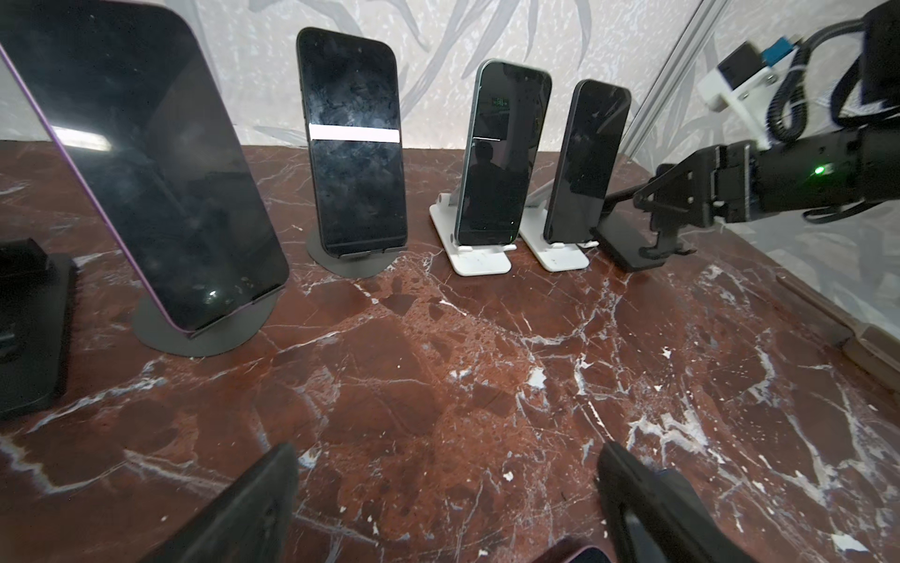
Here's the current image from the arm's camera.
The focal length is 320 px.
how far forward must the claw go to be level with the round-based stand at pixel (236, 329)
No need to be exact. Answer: 12 cm.
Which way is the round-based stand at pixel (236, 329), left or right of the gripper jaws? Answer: Left.
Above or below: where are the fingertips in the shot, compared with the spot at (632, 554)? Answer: Above.
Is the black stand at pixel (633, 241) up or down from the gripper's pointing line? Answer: Down.
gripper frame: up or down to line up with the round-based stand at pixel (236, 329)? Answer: Down.
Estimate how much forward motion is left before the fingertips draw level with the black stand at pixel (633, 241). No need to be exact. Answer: 34 cm.
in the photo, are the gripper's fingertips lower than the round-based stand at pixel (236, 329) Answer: Yes.
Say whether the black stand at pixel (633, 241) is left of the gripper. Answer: No.
